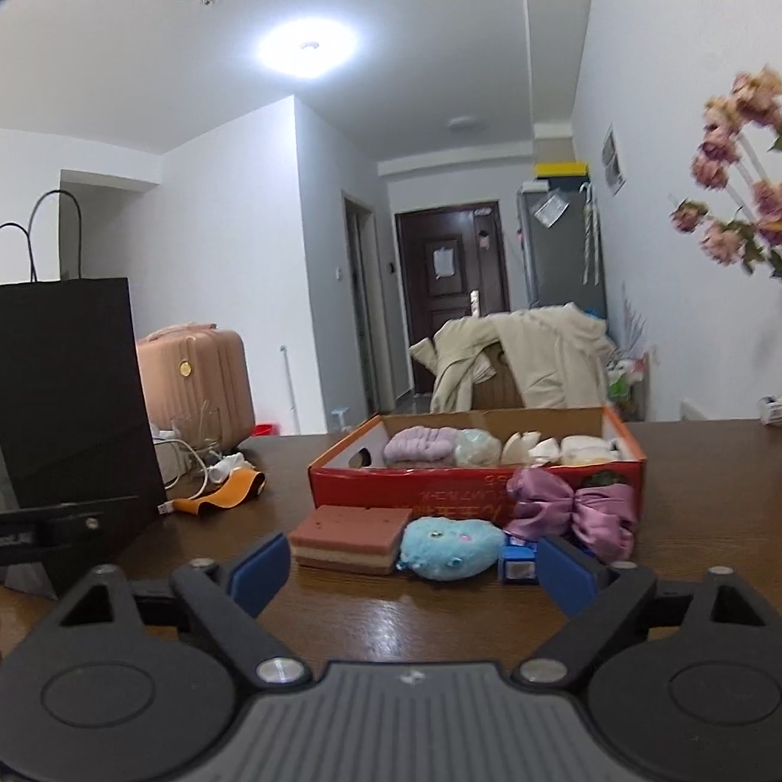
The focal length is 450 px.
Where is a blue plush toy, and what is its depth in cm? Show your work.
Location: (452, 548)
Edge pixels: (399, 547), (500, 552)
Span in pixels = sqrt((500 - 399)^2 + (552 - 547)^2) = 101 px
True span ≈ 8.0 cm
Depth = focal length * true span / span in pixels = 450 * 8.0 / 101 = 35.6 cm
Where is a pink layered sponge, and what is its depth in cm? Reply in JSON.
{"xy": [350, 539], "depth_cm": 37.0}
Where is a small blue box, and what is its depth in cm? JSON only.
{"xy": [518, 563], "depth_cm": 32.2}
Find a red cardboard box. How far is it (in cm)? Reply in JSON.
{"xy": [473, 491], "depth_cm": 39.8}
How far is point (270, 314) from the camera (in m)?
2.90
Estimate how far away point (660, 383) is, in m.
1.69
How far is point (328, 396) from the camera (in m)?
3.10
